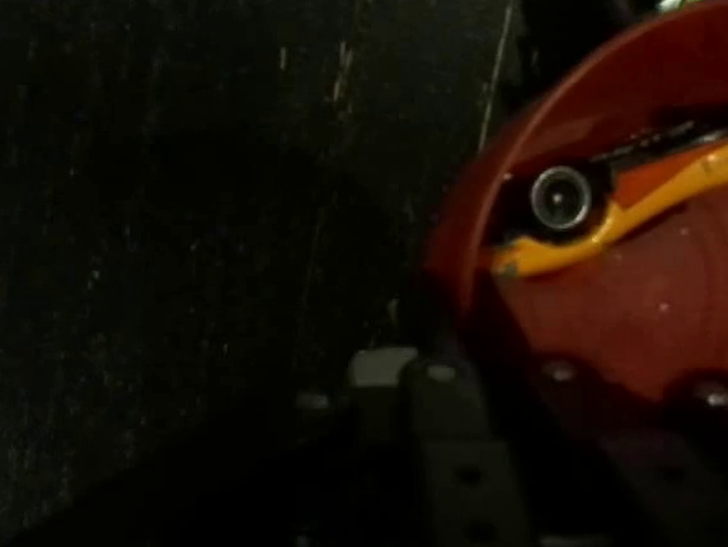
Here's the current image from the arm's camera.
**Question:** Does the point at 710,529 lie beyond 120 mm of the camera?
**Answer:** No.

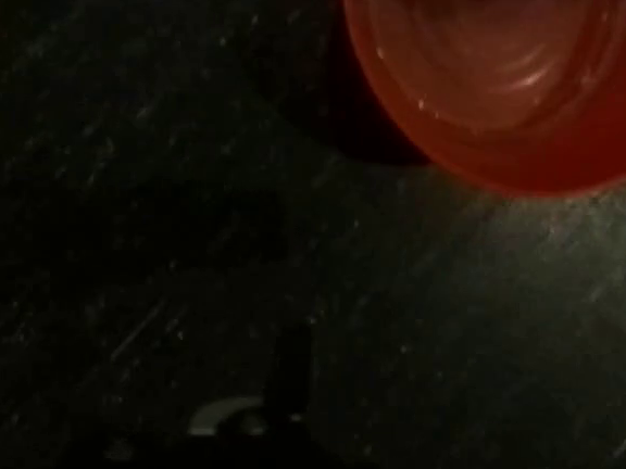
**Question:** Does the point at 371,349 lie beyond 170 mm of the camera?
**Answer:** Yes.

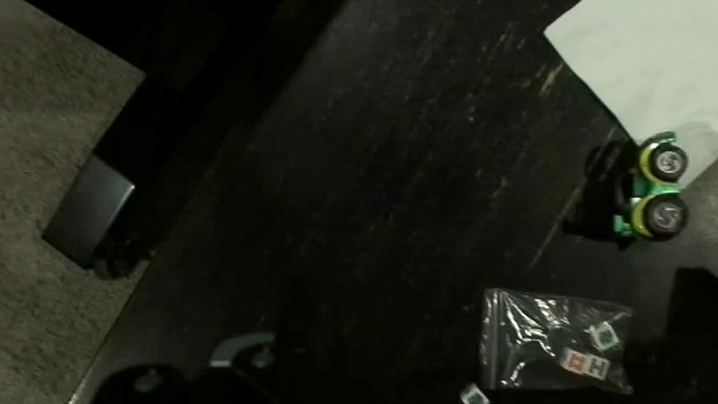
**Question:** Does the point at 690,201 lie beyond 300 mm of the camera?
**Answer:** Yes.

